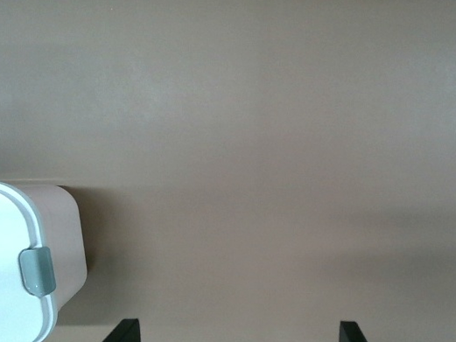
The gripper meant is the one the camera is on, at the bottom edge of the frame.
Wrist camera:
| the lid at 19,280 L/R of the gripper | left |
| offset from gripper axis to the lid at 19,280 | left by 12.3 in; down by 2.7 in |
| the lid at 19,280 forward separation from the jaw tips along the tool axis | 10.9 in |
